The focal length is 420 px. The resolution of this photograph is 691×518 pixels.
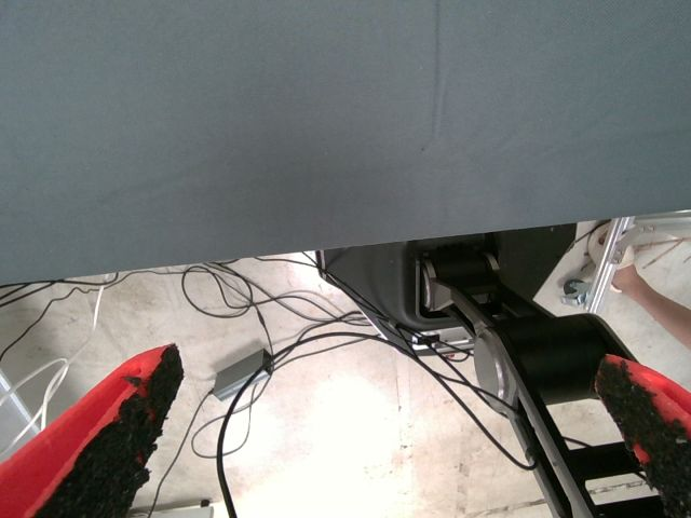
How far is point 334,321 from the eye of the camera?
1.411 metres

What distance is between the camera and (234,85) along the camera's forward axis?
0.243 metres

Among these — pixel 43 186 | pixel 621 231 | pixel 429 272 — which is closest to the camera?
pixel 43 186

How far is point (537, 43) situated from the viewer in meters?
0.252

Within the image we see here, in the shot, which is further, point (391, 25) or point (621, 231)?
point (621, 231)

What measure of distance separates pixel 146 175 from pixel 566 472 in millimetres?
490

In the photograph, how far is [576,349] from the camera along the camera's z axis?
0.559 meters

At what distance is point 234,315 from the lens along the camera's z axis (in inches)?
54.23

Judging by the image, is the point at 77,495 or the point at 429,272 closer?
the point at 77,495

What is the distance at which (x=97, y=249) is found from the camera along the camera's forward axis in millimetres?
283

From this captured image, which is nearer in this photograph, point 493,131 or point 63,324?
point 493,131

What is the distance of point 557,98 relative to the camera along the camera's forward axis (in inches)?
10.58

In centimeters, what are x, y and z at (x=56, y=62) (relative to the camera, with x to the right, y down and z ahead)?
(-16.1, -11.0, 22.7)

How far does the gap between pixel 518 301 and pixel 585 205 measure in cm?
52.5

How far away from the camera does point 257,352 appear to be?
56.99 inches

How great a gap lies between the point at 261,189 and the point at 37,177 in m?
0.135

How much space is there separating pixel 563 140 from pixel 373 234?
14.3cm

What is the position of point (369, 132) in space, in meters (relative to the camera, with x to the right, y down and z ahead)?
(0.011, -0.083, 0.265)

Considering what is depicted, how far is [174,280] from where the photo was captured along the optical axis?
129.3cm

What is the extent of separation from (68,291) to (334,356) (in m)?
0.854

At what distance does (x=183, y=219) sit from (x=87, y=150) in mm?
67

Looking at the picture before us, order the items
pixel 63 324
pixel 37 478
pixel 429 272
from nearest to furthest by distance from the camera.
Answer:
pixel 37 478 → pixel 429 272 → pixel 63 324

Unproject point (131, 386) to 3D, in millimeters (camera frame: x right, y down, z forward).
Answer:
(-40, 22, 76)
